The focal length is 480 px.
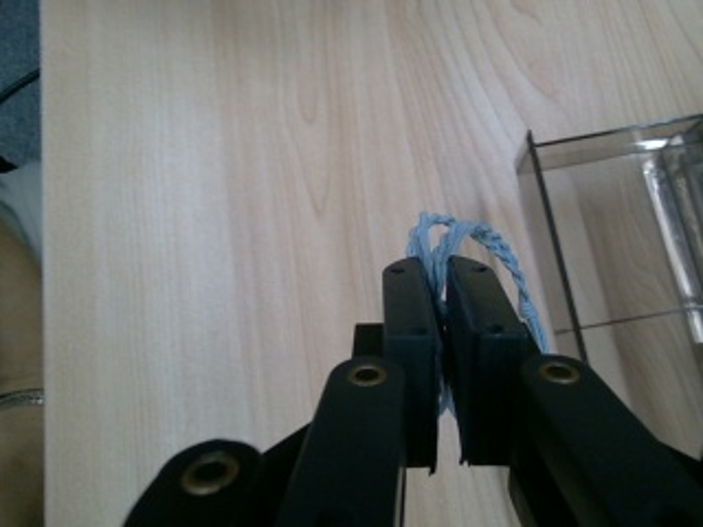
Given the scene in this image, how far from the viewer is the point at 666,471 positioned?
48mm

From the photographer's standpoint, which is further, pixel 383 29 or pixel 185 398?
pixel 383 29

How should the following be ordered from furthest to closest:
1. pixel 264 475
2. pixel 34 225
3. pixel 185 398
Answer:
1. pixel 34 225
2. pixel 185 398
3. pixel 264 475

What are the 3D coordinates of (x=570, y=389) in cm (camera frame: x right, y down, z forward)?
(3.0, 1.7, 6.3)

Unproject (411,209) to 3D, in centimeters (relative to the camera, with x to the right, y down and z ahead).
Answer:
(3.0, -2.6, 23.0)

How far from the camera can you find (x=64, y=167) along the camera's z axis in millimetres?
234

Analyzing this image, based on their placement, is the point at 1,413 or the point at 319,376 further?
the point at 1,413

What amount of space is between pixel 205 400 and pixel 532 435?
6.86 inches

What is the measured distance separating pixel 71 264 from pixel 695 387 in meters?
0.29

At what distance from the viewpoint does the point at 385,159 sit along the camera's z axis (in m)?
0.24

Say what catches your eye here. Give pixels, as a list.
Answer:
- light blue twisted cord (493, 242)

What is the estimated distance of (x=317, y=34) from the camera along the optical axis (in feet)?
0.82

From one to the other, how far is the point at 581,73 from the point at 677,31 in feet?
0.22

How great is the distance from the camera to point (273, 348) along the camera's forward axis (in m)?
0.21

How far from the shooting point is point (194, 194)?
0.758 ft

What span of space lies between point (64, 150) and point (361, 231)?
0.473 feet

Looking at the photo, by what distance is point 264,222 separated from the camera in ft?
0.75

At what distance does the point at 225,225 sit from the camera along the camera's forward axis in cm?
22.8
